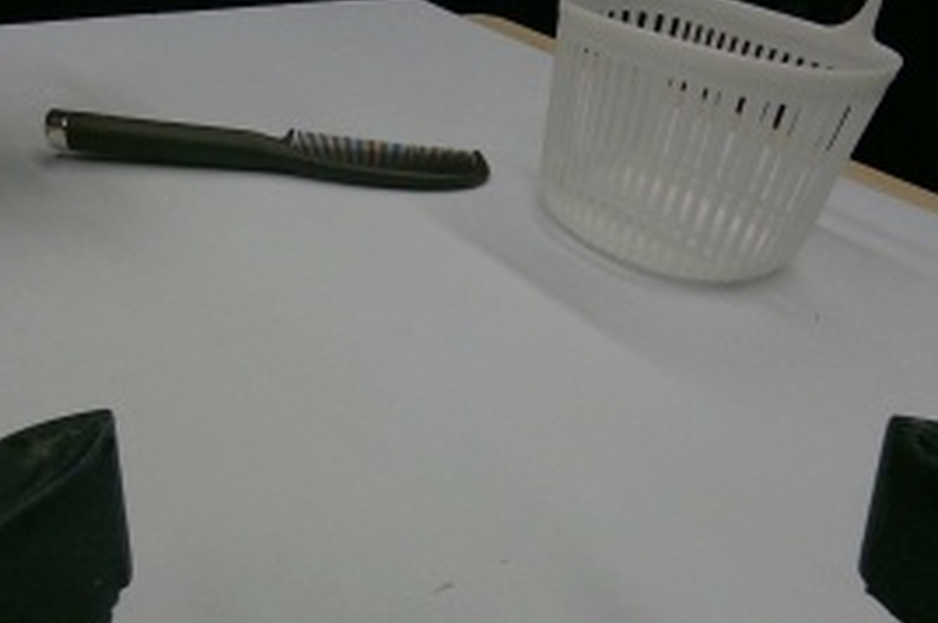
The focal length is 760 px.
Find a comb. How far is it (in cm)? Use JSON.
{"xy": [267, 145], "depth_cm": 37.3}
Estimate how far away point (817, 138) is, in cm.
28.9
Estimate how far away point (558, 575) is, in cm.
20.3
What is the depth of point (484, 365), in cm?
27.2
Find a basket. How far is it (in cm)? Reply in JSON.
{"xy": [712, 138], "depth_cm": 29.0}
